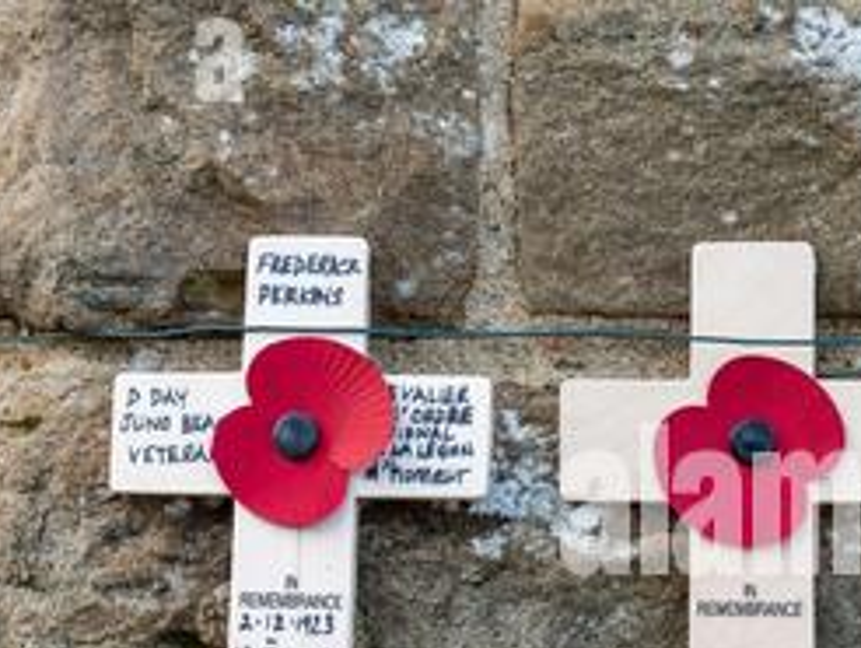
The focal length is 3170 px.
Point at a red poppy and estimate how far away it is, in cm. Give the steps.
Pixel: (302, 432)
Opposite edges: (250, 509), (358, 352)
Span in the image = √((358 - 250)² + (509 - 352)²) = 191 px
Actual span ≈ 4.3 cm
Depth = focal length × actual span / span in the image = 3170 × 4.3 / 191 = 71.4 cm
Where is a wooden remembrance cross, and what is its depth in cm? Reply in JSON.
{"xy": [292, 562], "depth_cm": 70.6}
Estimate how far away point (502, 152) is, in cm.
72.5
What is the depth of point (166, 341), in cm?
72.6
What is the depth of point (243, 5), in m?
0.72
